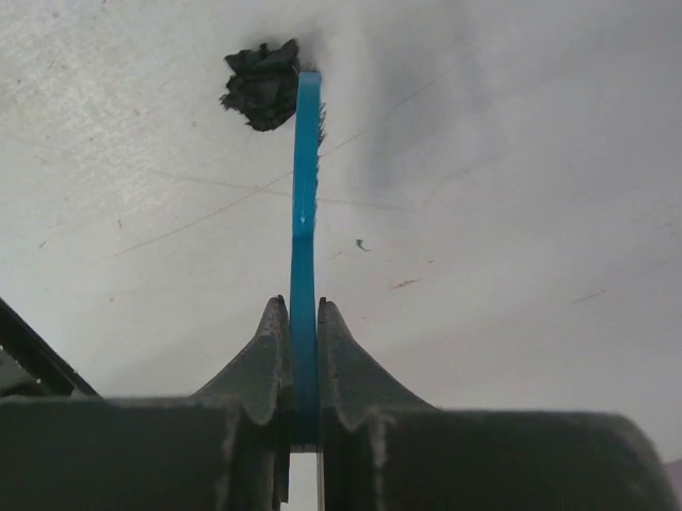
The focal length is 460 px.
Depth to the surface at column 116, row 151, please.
268 millimeters
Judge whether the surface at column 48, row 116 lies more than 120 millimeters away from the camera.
yes
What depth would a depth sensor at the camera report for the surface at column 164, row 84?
252 millimeters
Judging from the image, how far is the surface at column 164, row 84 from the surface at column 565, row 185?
255 millimeters
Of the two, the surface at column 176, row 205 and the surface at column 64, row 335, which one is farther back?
the surface at column 64, row 335
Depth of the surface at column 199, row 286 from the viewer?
322 millimeters
